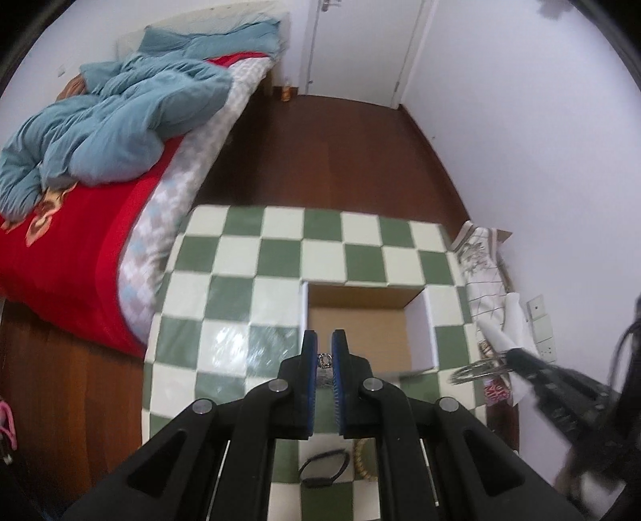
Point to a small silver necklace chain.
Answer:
(323,361)

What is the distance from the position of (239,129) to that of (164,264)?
1.405m

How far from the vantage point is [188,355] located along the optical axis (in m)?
0.318

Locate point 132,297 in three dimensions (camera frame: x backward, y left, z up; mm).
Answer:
(-343, 343, -45)

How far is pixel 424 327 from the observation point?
334mm

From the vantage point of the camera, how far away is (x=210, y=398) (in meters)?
0.294

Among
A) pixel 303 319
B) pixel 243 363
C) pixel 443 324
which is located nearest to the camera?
pixel 303 319

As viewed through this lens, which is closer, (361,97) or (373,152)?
(373,152)

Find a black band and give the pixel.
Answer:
(323, 473)

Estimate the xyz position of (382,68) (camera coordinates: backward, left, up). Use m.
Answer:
(-1.562, -0.525, 1.791)

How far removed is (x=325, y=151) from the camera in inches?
53.84

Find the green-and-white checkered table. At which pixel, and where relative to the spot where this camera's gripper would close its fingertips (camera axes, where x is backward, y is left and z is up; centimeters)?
(240, 281), offset (-26.2, 13.5, 2.0)

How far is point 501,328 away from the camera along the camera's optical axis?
0.665m

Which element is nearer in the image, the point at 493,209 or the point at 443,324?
the point at 443,324

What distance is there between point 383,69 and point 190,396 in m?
2.463

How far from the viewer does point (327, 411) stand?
31.1 cm

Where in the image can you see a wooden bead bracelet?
(359, 461)

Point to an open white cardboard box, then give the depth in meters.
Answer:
(429, 333), 0.319 meters

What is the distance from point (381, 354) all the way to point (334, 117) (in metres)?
1.845

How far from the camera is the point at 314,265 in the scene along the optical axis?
0.426m

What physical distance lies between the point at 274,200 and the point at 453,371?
3.312ft

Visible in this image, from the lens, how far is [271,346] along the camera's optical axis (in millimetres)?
348

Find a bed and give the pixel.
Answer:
(80, 180)
